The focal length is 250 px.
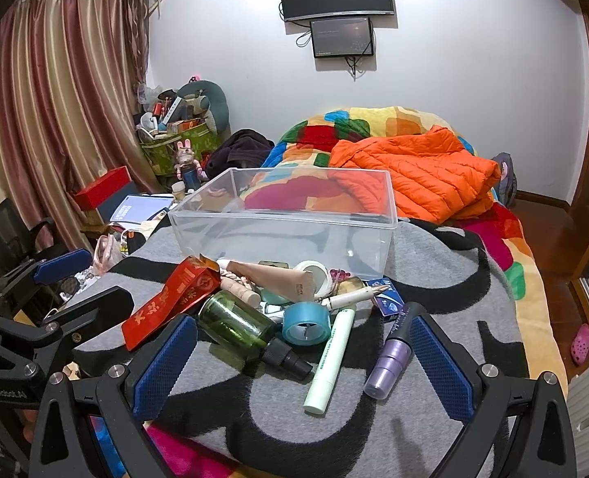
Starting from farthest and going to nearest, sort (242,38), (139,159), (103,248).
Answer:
(139,159)
(242,38)
(103,248)

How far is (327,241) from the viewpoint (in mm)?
246

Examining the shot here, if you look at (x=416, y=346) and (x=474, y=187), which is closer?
(x=416, y=346)

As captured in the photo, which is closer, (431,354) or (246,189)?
(431,354)

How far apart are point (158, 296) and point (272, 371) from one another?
159mm

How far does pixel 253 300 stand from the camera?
217 mm

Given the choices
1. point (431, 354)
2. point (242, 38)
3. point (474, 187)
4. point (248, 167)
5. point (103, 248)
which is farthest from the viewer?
point (242, 38)

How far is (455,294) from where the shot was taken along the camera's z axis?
0.226 m

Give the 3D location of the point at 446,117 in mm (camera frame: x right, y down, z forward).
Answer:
(1055, -863, 1390)

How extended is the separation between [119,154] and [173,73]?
874mm

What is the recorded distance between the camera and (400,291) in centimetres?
24.4

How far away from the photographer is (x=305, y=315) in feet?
0.606

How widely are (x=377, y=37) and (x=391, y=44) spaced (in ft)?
0.339

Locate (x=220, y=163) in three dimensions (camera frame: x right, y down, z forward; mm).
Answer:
(-331, -338, 1066)

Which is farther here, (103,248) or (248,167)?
(248,167)

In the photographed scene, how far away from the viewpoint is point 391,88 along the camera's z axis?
1410mm

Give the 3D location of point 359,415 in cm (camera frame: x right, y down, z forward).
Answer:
(4.5, 12.4, 14.2)

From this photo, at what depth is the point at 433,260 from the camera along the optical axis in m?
0.272

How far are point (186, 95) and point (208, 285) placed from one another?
2.029 meters

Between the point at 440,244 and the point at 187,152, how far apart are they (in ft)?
4.159

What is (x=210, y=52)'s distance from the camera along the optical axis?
152.8cm

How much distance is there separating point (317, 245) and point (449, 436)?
21.2cm

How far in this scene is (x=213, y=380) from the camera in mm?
174
